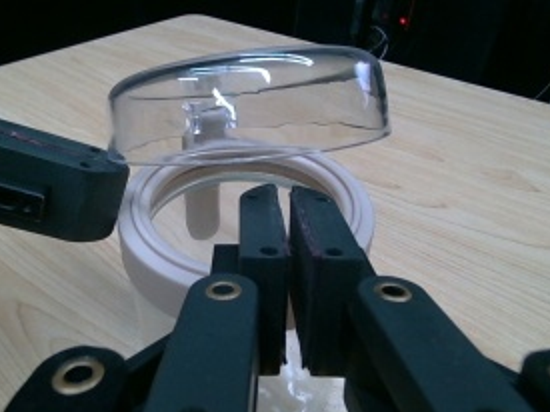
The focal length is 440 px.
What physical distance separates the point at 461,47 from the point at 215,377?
5.406ft

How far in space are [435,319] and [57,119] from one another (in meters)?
0.38

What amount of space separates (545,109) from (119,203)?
44.2cm

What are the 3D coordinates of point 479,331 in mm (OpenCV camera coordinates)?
(98, 61, 216)

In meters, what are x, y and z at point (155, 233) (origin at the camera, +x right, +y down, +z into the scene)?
(-0.034, 0.008, 0.122)

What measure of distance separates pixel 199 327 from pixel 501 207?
0.946ft

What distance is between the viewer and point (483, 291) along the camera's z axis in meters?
0.24

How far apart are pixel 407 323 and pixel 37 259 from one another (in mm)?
228

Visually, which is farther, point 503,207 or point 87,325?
point 503,207

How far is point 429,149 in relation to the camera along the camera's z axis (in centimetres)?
35.6

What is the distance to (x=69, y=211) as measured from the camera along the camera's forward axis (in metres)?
0.11

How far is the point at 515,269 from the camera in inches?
9.94

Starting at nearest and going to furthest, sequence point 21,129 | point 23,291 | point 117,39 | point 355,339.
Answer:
point 355,339 < point 21,129 < point 23,291 < point 117,39

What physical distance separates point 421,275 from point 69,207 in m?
0.19

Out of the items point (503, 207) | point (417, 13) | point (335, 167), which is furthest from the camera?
point (417, 13)

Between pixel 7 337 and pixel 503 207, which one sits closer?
pixel 7 337

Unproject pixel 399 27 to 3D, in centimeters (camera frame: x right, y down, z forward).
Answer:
(48.5, -70.5, 174.2)

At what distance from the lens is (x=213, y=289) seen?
0.07 metres

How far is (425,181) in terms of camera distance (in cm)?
31.8

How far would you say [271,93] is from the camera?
0.10 m

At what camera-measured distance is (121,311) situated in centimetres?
21.0

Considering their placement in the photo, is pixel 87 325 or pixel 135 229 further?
pixel 87 325

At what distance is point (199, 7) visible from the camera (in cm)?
141.4
